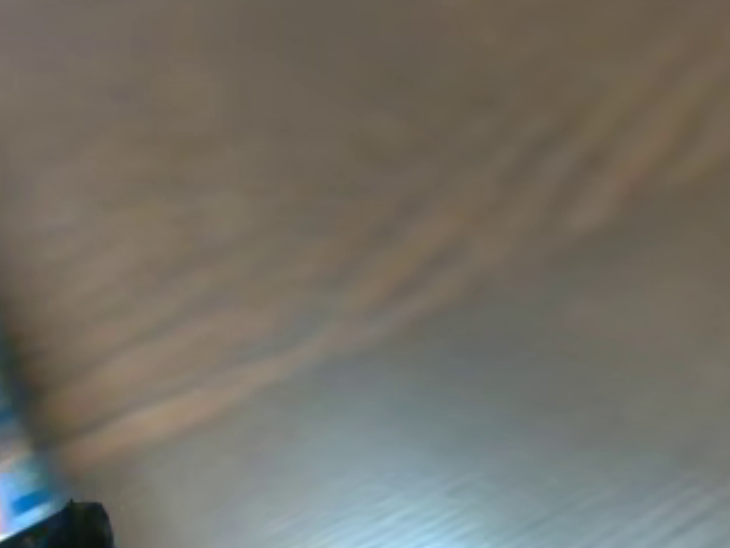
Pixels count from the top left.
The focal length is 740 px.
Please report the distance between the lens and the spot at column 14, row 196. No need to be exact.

About 36 cm

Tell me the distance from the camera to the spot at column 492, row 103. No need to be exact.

About 32 cm

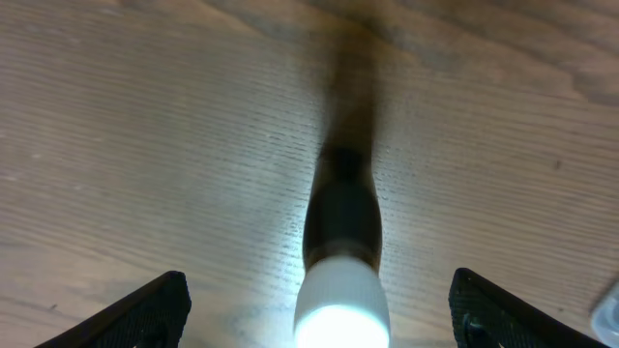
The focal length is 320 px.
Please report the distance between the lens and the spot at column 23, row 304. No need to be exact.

About 26 cm

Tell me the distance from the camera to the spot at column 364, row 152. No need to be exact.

About 19 cm

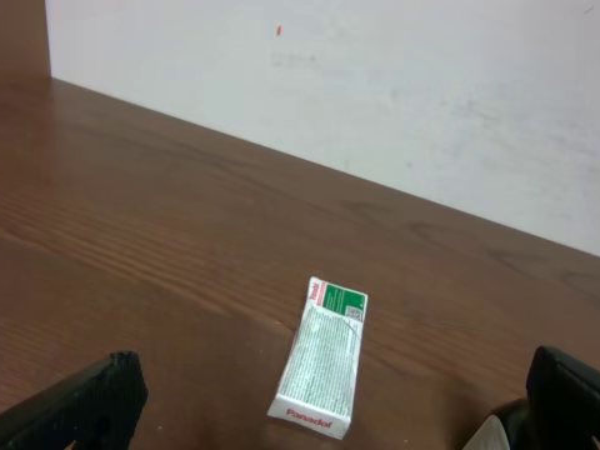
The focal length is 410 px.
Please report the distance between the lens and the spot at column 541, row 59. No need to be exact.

About 48 cm

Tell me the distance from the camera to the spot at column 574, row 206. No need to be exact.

About 55 cm

